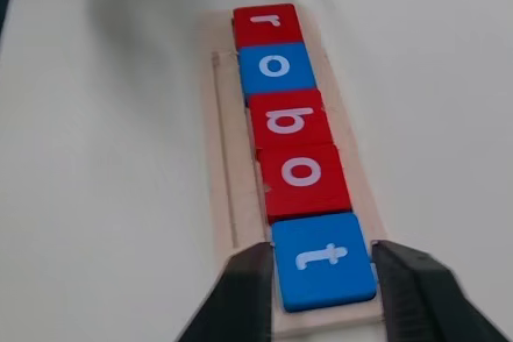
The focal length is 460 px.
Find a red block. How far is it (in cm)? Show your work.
Position in the image: (303, 178)
Opposite edges: (264, 187), (342, 173)
Span in pixels = sqrt((342 - 264)^2 + (187 - 173)^2) = 79 px
Real span ≈ 3.1 cm
Distance from the camera = focal length * real span / span in pixels = 460 * 3.1 / 79 = 18.1 cm
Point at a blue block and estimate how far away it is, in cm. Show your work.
Position in the image: (323, 265)
Opposite edges: (316, 216), (331, 305)
Span in pixels = sqrt((331 - 316)^2 + (305 - 216)^2) = 90 px
Real span ≈ 3.3 cm
Distance from the camera = focal length * real span / span in pixels = 460 * 3.3 / 90 = 16.9 cm
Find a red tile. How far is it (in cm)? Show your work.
Position in the image: (287, 120)
Opposite edges: (252, 124), (325, 114)
Span in pixels = sqrt((325 - 252)^2 + (124 - 114)^2) = 74 px
Real span ≈ 3.1 cm
Distance from the camera = focal length * real span / span in pixels = 460 * 3.1 / 74 = 19.3 cm
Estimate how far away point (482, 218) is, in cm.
18.0
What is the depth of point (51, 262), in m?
0.17
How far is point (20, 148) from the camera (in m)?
0.20
